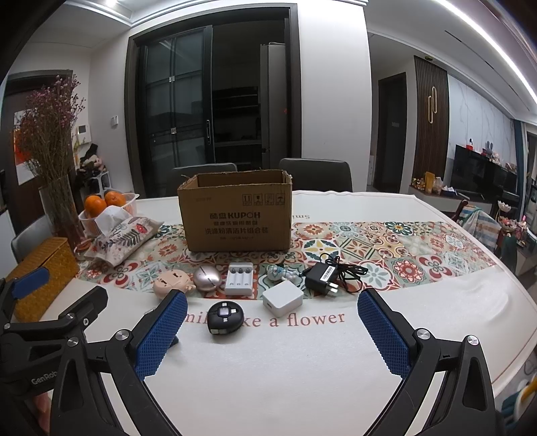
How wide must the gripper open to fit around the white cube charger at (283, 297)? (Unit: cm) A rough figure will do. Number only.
6
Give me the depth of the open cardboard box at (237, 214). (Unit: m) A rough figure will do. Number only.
0.40
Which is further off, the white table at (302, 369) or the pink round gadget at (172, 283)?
pink round gadget
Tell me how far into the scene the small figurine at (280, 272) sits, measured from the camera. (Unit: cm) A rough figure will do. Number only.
36
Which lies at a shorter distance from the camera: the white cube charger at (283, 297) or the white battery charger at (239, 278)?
white cube charger
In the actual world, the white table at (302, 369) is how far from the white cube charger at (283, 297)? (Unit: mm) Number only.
113
